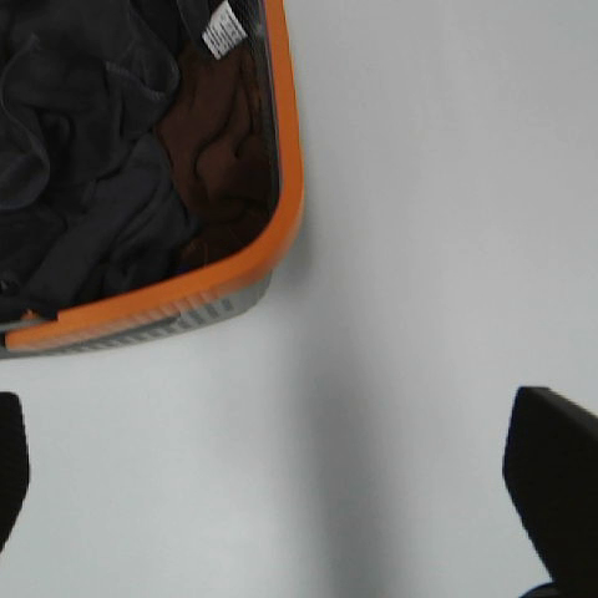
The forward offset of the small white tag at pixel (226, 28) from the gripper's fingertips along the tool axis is 0.33 meters.
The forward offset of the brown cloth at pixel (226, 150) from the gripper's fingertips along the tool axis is 0.27 meters.
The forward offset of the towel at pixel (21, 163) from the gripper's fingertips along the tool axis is 0.31 meters.
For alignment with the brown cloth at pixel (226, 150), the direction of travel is left.
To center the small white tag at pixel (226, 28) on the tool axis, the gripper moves 0.02 meters to the left and 0.08 meters up.
